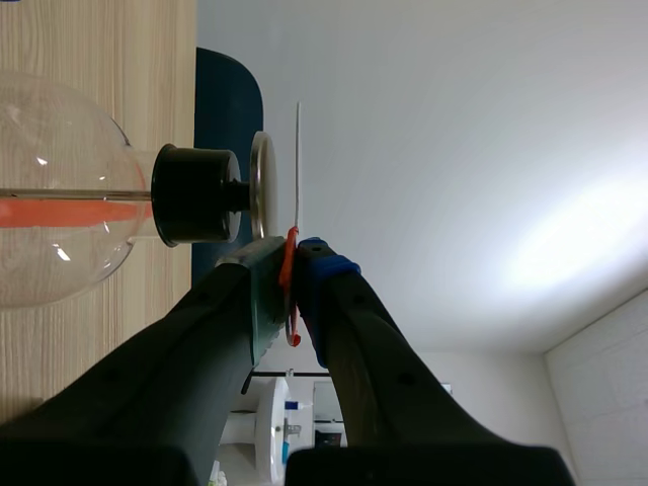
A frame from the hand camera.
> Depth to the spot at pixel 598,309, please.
Approximately 81.4 inches.
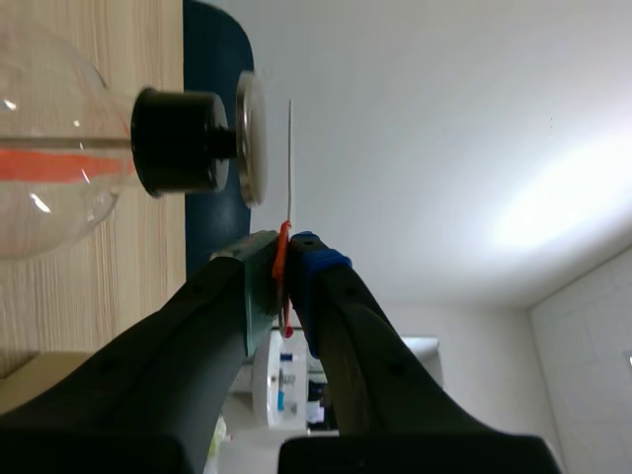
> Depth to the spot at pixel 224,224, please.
Approximately 24.0 inches.
